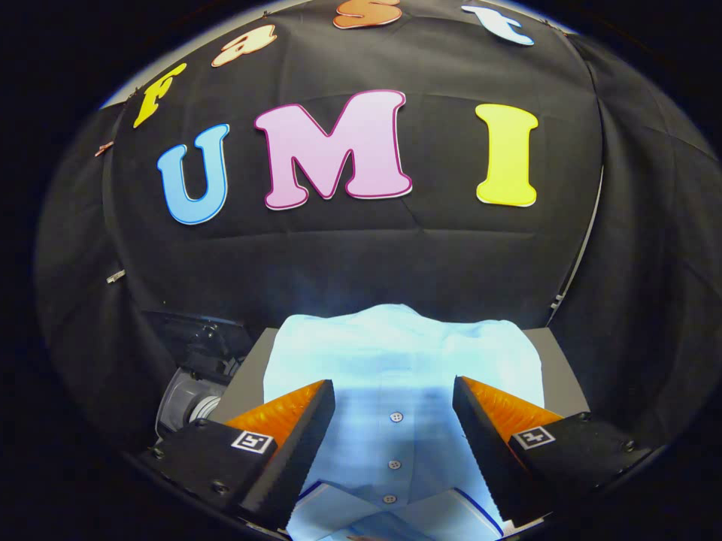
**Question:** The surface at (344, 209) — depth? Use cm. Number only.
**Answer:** 55.7

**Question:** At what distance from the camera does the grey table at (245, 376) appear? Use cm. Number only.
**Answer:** 23.9

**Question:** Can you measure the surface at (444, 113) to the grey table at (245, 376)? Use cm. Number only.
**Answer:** 63.2

